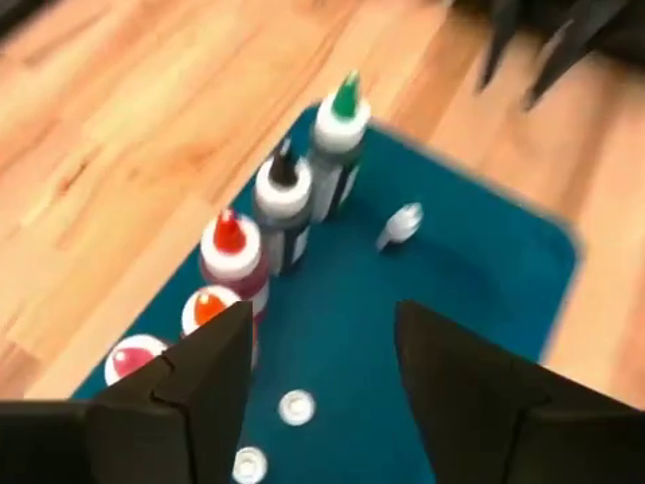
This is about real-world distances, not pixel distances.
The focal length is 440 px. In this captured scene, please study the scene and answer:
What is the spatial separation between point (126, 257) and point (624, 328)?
1.127 feet

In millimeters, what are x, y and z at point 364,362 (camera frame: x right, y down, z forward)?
(26, 76, 279)

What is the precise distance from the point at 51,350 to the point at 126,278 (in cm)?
6.2

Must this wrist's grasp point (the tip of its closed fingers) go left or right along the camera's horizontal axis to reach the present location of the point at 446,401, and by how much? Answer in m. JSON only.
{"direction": "right", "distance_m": 0.021}

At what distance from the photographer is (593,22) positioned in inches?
9.12

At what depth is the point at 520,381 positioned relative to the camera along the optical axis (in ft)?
0.220

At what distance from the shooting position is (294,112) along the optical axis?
35.7cm

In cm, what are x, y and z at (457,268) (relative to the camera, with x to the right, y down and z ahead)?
(9.4, 1.9, 31.5)

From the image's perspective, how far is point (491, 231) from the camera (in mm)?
291

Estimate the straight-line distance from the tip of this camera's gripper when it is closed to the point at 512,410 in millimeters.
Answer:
55

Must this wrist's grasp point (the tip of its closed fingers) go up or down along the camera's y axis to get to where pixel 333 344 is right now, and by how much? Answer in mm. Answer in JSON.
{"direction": "down", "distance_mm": 46}

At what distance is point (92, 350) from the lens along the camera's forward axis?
261 mm

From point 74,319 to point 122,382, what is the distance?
0.796 ft

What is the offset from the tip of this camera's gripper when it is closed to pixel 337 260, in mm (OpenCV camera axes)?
(9, -7, 197)

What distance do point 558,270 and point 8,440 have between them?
28.8 centimetres

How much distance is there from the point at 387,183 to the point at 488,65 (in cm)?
9.3

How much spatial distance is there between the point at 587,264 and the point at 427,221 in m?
0.123

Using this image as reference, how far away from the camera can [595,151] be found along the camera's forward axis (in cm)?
37.9

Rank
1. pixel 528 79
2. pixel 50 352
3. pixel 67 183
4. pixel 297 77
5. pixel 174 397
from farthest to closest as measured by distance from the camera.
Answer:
pixel 528 79, pixel 297 77, pixel 67 183, pixel 50 352, pixel 174 397

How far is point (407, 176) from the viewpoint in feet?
0.958

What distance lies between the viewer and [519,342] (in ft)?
0.860

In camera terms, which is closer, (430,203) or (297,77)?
(430,203)

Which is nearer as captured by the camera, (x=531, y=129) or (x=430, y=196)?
(x=430, y=196)

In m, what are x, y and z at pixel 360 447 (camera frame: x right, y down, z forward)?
(0.022, 0.121, 0.257)

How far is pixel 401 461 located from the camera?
257 mm

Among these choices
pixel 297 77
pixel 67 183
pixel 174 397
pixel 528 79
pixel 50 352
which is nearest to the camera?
pixel 174 397
